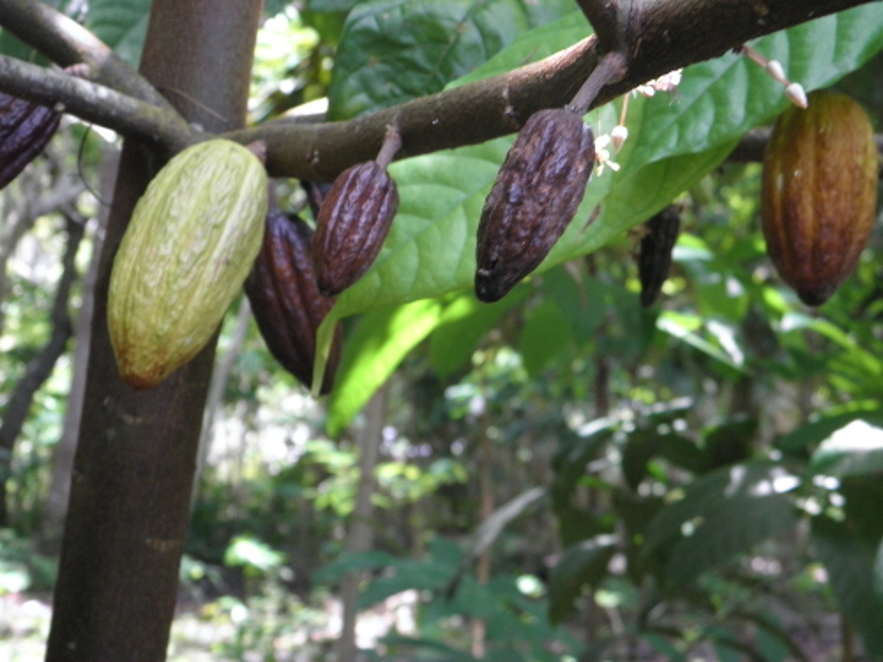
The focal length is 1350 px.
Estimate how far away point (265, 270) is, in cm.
101.3
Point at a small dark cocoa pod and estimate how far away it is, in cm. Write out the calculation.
Position in the image: (532, 200)
Edges: (484, 300), (573, 113)
Size in pixels = √((573 - 484)² + (300 - 113)²) = 207 px
Real size ≈ 11.2 cm
Depth = focal length · real size / size in pixels = 1350 · 11.2 / 207 = 73.0 cm
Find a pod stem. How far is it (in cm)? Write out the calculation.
Position in the image: (599, 80)
Edges: (573, 112), (622, 53)
Size in pixels = √((622 - 573)² + (112 - 53)²) = 77 px
Real size ≈ 4.0 cm
Depth = focal length · real size / size in pixels = 1350 · 4.0 / 77 = 70.1 cm
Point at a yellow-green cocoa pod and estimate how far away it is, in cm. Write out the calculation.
Position in the image: (184, 258)
Edges: (129, 385), (235, 143)
Size in pixels = √((235 - 129)² + (385 - 143)²) = 264 px
Real size ≈ 17.1 cm
Depth = focal length · real size / size in pixels = 1350 · 17.1 / 264 = 87.4 cm
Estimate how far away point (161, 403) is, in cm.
97.3
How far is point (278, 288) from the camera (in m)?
1.009
